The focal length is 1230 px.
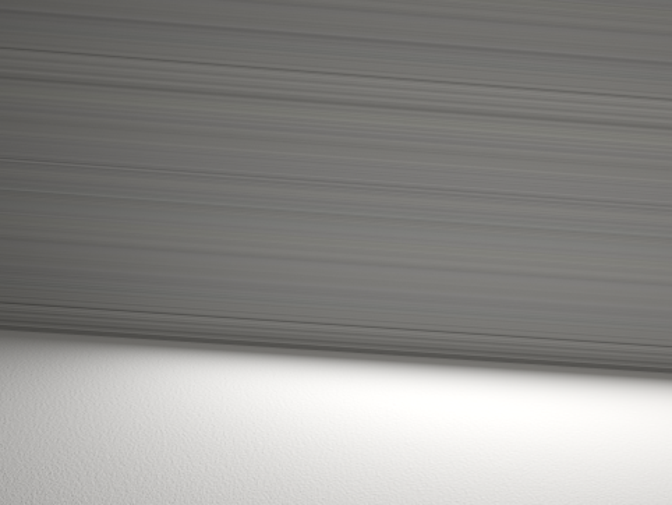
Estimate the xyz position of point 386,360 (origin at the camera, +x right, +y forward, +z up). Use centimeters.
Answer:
(17, 427, -37)

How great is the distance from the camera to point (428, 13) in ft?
13.6

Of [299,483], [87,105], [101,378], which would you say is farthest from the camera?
[87,105]

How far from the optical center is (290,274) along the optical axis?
14.0 feet

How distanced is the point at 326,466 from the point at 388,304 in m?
1.17

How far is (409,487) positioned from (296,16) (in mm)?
1720

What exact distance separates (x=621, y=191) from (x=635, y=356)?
1.94 feet

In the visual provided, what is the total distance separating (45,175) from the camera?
415 centimetres

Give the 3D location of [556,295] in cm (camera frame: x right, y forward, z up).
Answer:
(77, 435, -15)

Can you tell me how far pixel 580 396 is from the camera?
13.3ft

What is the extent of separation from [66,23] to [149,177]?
590 millimetres

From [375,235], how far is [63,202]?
1.07 metres

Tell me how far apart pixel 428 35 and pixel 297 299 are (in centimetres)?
101

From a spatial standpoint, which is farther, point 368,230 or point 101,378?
point 368,230

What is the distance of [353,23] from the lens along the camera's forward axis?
4.13 metres

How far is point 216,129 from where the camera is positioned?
416 centimetres

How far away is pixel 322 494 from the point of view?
3.03 meters

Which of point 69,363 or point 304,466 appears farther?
point 69,363

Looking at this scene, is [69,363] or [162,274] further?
[162,274]

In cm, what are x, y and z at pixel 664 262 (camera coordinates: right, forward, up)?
(115, 436, -3)

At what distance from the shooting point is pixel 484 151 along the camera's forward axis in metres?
4.24

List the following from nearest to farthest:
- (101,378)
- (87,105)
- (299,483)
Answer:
(299,483), (101,378), (87,105)

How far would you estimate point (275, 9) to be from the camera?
4098 millimetres
